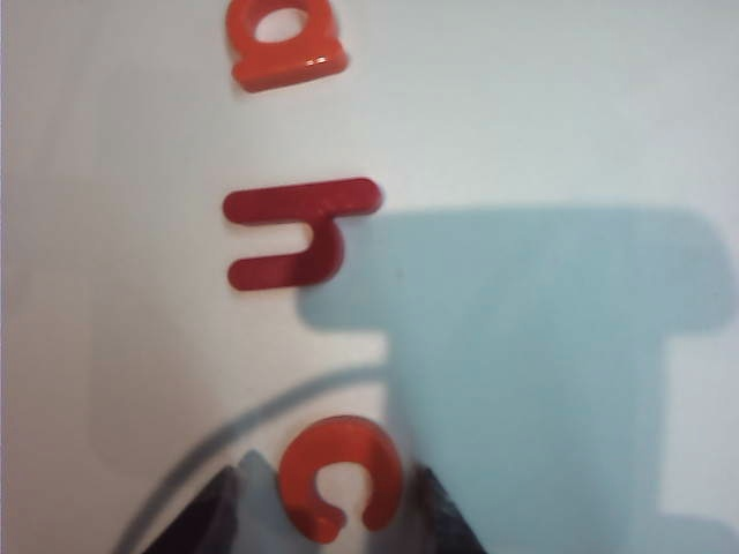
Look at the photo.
Question: Measure the straight-line distance from the spot at [187, 472] to the spot at [341, 391]. [cm] Tell me briefly.
Answer: Looks like 3.7 cm.

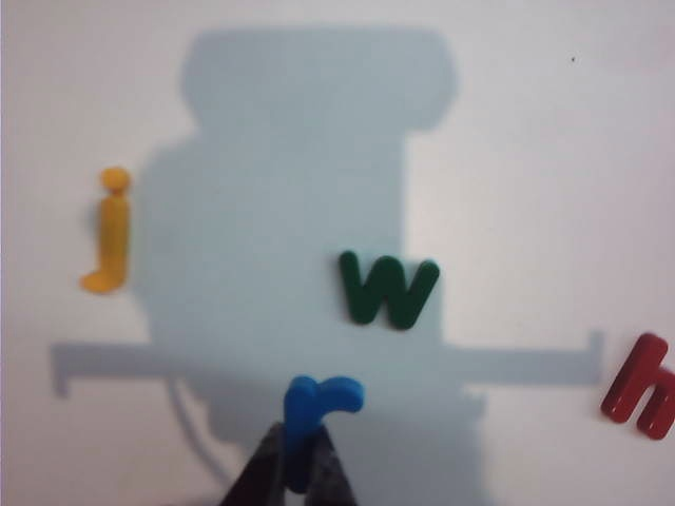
Question: Measure the straight-line distance from the spot at [444, 115] to the spot at [43, 452]. [cm] Tell me briefly.
Answer: Looks like 18.4 cm.

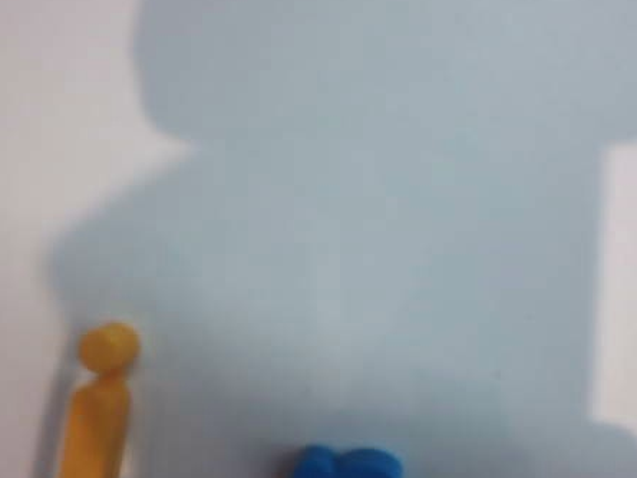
Question: Measure the straight-line distance from the spot at [469, 312] to the spot at [405, 88]. [cm] Tell me briefly.
Answer: Looks like 3.3 cm.

